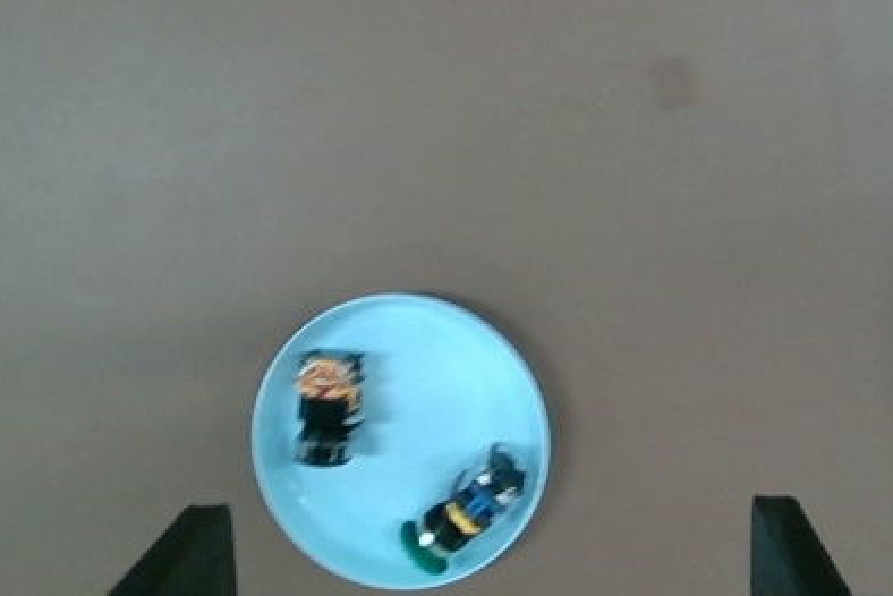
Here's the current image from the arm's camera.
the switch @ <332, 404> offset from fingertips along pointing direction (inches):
14.2
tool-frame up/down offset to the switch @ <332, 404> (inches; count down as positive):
3.9
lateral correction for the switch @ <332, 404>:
left
